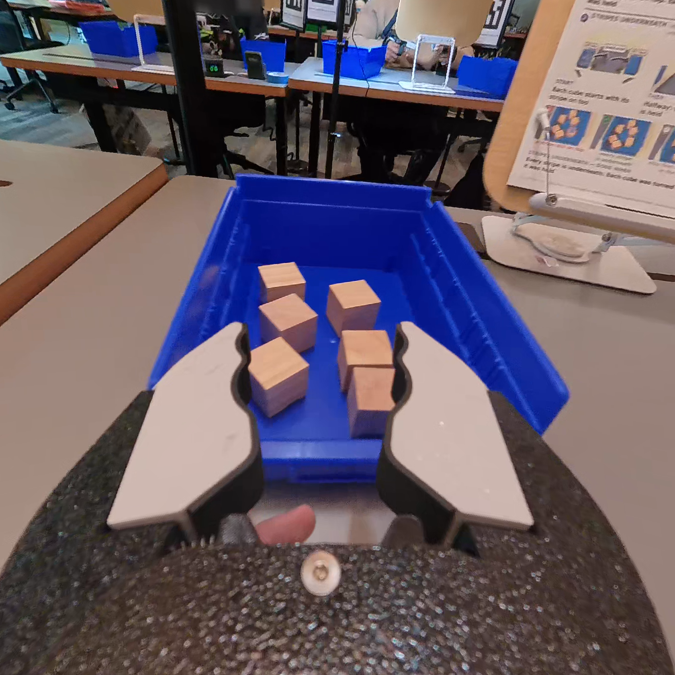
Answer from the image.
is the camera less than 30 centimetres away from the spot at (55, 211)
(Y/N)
N
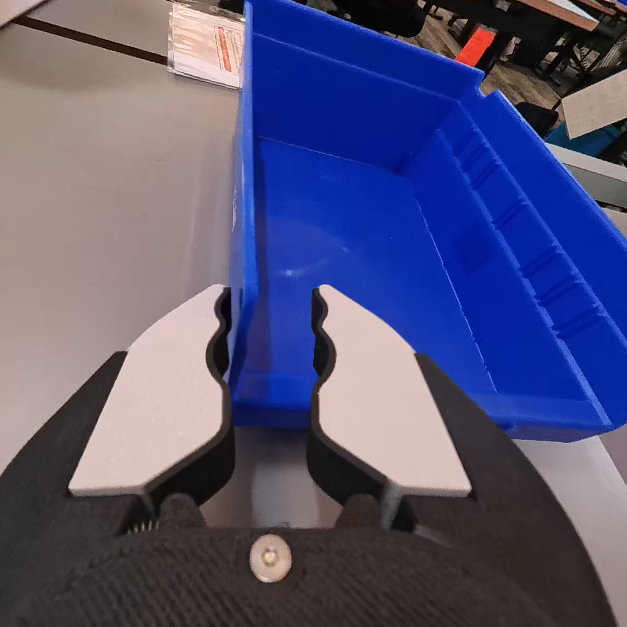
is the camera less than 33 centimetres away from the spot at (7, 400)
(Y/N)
Y
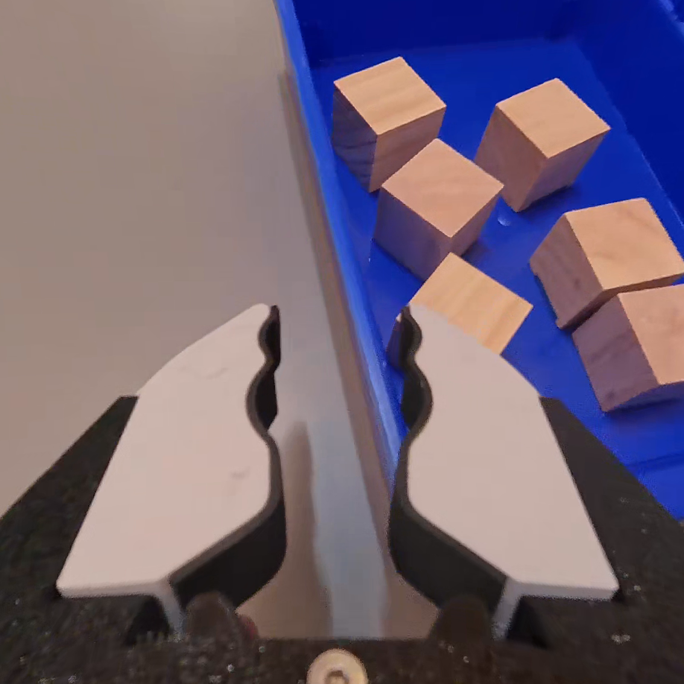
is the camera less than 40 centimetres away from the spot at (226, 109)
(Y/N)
Y
